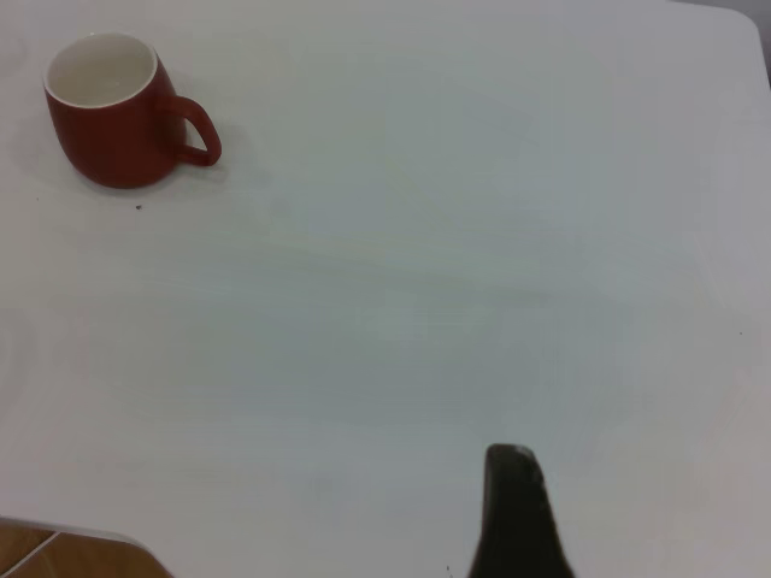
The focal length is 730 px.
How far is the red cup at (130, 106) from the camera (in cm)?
52.1
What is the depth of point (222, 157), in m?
0.61
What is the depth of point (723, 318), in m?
0.54
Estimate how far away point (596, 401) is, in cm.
50.0
